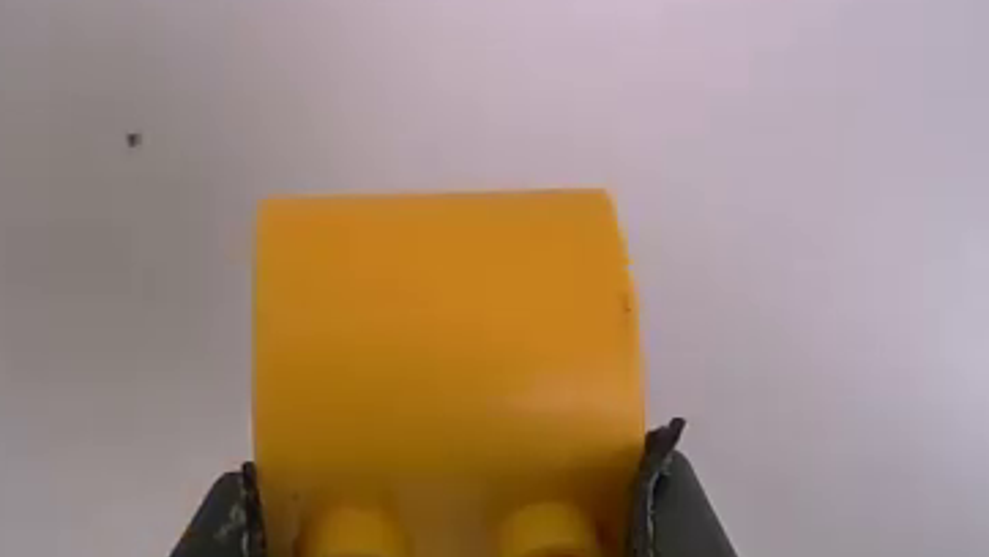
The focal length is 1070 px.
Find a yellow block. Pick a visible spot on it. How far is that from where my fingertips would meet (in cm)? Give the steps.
Where the fingertips would meet: pixel (384, 531), depth ≈ 9.5 cm
Yellow block: pixel (449, 378), depth ≈ 8.1 cm
Ahead = object depth - fingertip depth = 8.1 - 9.5 = -1.4 cm
Right of the fingertips ≈ 0.5 cm
Down from the fingertips ≈ -1.7 cm
Distance = sqrt(ahead^2 + right^2 + down^2) = sqrt((-1.4)^2 + 0.5^2 + (-1.7)^2) = 2.3 cm
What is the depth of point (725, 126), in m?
0.20
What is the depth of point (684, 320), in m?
0.21
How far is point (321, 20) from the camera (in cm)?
18.5
